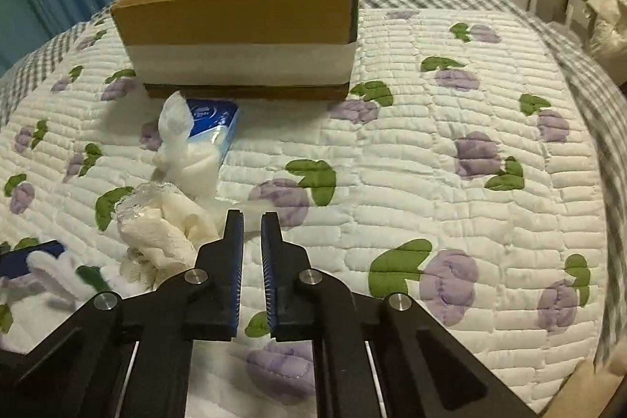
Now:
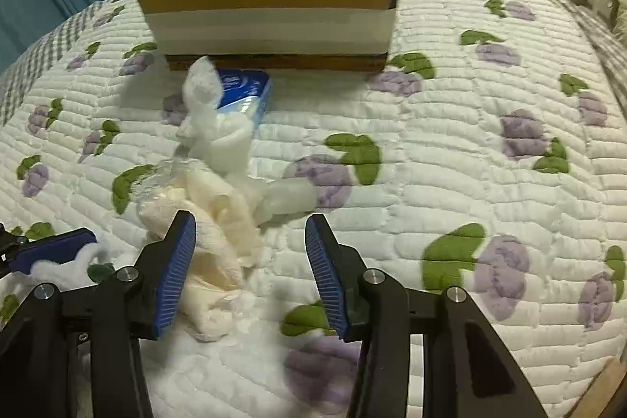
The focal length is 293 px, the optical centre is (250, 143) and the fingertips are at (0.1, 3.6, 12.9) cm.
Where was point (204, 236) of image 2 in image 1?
[179, 249]
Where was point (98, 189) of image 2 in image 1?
[82, 208]
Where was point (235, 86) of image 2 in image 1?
[206, 116]
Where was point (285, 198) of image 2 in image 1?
[250, 218]
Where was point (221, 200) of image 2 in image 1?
[191, 218]
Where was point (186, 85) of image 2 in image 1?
[161, 119]
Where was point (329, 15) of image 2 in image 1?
[293, 50]
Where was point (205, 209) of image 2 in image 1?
[178, 226]
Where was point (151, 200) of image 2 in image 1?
[131, 219]
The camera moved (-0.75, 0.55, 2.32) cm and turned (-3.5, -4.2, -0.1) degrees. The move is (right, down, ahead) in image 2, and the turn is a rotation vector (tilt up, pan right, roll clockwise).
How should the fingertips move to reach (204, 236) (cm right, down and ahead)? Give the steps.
Same point in image 1: (179, 249)
Lens distortion: small
With the camera's turn undone = (179, 249) rotated by (3.5, 4.2, 0.1) degrees = (202, 228)
Parallax in y = 228 - 236 = -8 px, too small to triangulate
Estimated depth: about 12.4 cm
Right of the camera: about -2.0 cm
Down from the camera: about 4.1 cm
Offset = (right, down, depth) - fingertips = (-2.0, 4.1, 12.4) - (0.1, 3.6, 12.9) = (-2.1, 0.5, -0.5) cm
Between the fingers? maybe
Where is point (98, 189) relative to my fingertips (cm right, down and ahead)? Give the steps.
Same point in image 1: (82, 208)
Lens distortion: too large to triangulate
Estimated depth: about 22.2 cm
Right of the camera: about -12.9 cm
Down from the camera: about 3.9 cm
Offset = (right, down, depth) - fingertips = (-12.9, 3.9, 22.2) - (0.1, 3.6, 12.9) = (-13.0, 0.3, 9.3) cm
Between the fingers? no
